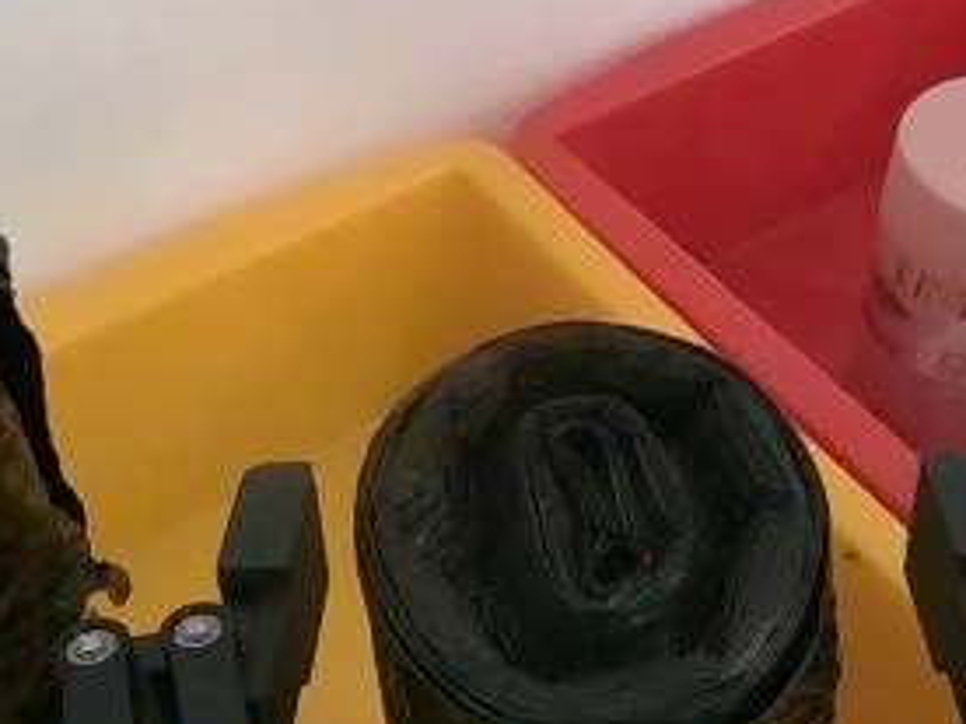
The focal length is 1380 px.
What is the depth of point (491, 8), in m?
0.299
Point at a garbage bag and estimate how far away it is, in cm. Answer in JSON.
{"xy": [589, 596], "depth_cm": 13.5}
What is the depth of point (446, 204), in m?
0.304
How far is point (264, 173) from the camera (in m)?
0.286
